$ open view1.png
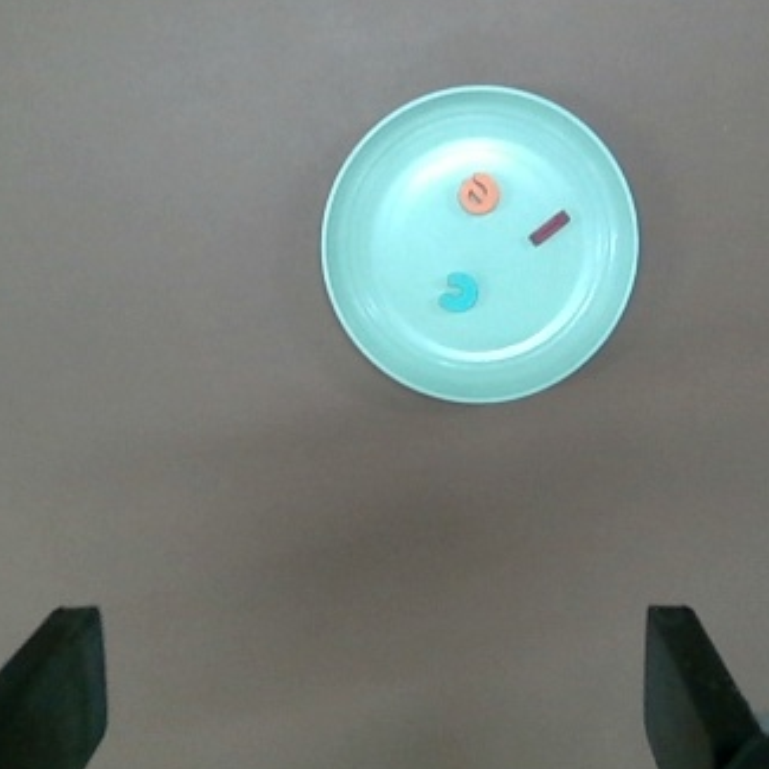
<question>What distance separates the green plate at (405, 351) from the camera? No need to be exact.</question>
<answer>588 mm</answer>
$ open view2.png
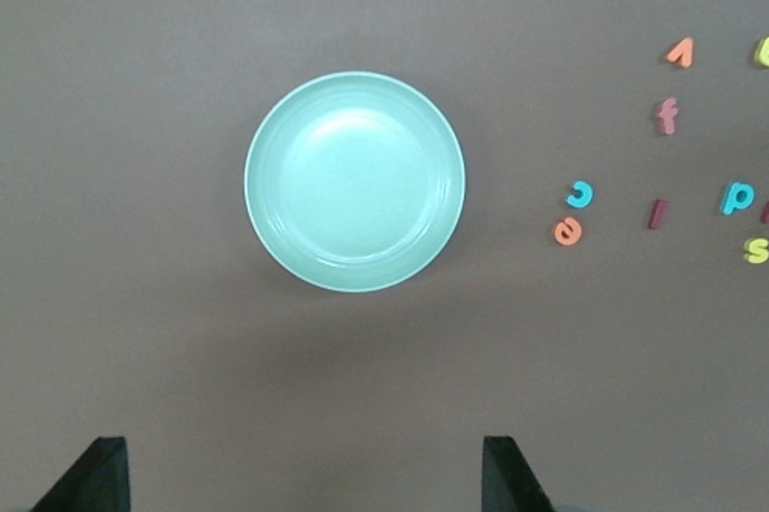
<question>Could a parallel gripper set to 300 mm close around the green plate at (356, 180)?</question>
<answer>yes</answer>
